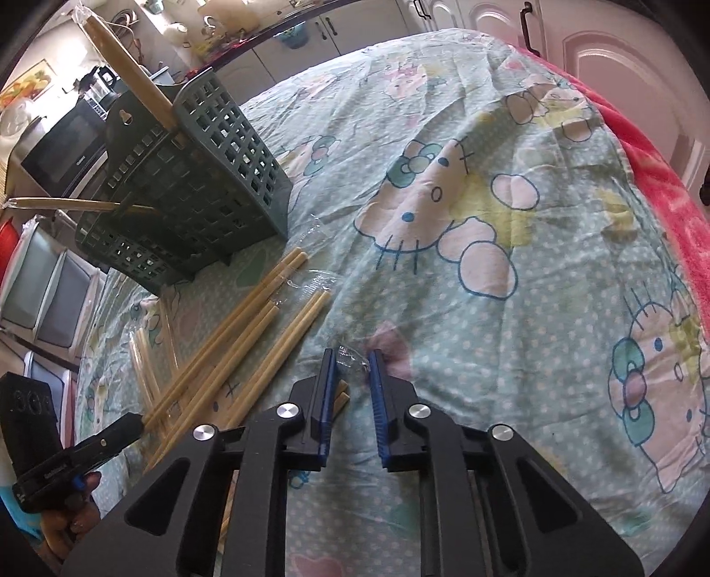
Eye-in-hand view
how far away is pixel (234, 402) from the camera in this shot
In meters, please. 0.13
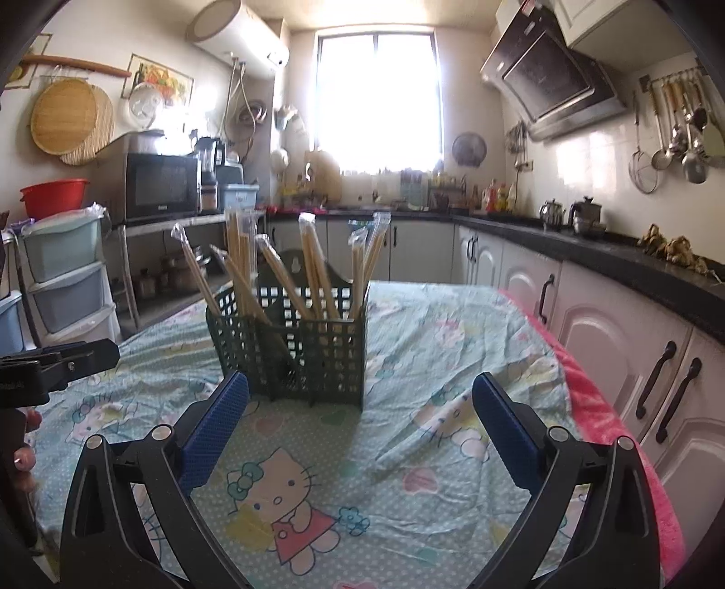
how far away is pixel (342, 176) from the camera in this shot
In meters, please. 2.17
